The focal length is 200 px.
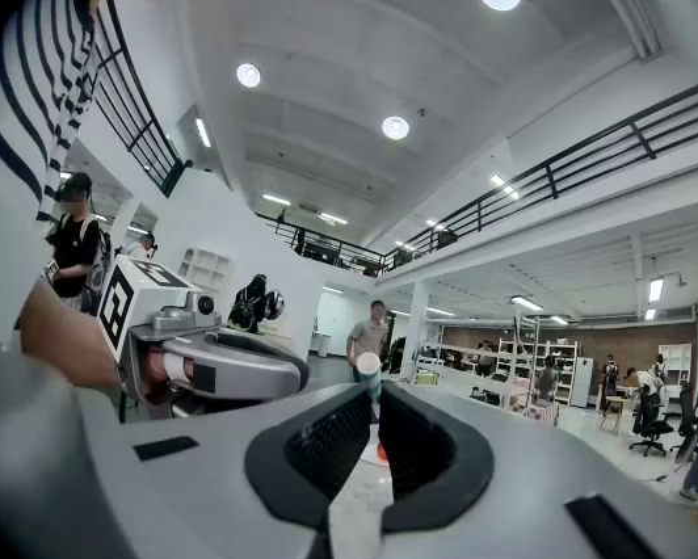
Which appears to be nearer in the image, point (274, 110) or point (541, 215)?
point (541, 215)

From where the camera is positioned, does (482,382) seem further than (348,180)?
No

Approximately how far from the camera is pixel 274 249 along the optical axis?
387.4 centimetres

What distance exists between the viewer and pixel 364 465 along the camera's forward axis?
504 millimetres

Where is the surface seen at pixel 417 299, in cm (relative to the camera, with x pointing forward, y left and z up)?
(370.1, -133.6, -39.8)

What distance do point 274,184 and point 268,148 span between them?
166.6 cm

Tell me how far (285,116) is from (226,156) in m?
2.15

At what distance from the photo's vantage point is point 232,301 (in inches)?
136.05

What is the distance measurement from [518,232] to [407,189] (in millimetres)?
4043

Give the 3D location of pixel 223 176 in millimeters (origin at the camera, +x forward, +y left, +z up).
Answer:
(5814, 4226, 3390)

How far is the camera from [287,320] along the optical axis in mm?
3756

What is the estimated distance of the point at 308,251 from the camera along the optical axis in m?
5.80

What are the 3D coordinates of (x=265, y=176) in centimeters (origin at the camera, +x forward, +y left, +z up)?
(675.1, 311.9, 375.1)

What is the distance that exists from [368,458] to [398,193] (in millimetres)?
6384

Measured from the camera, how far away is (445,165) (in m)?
3.74

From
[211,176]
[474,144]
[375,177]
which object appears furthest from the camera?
[375,177]

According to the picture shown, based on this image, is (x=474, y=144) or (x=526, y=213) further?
(x=474, y=144)

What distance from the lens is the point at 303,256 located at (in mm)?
5791

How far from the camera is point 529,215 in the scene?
5.297 ft

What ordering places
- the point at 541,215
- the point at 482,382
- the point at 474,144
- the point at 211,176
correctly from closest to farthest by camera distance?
the point at 541,215
the point at 482,382
the point at 474,144
the point at 211,176

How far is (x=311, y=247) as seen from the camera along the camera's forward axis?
5.80m

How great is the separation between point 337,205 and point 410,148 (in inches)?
143.71

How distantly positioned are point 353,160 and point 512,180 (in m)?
4.38
